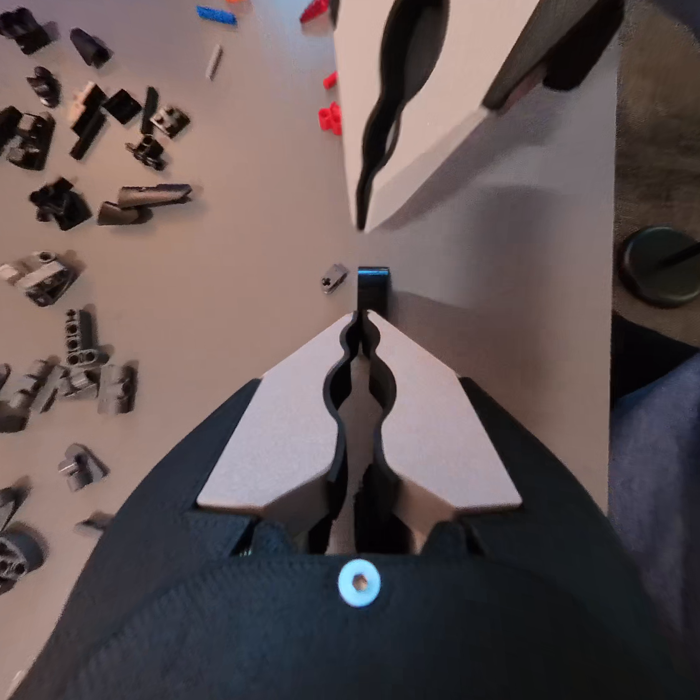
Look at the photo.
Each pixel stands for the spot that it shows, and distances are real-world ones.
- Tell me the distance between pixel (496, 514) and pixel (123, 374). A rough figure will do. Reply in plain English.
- 18 cm or so.
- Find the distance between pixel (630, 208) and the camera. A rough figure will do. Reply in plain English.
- Close to 98 cm.
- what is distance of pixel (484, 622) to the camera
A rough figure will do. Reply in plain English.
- Pixel (484, 622) sits about 4 cm away.
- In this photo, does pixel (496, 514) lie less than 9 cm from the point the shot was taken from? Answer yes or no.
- yes
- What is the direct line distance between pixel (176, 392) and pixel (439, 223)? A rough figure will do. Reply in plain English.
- Best guess: 17 cm.
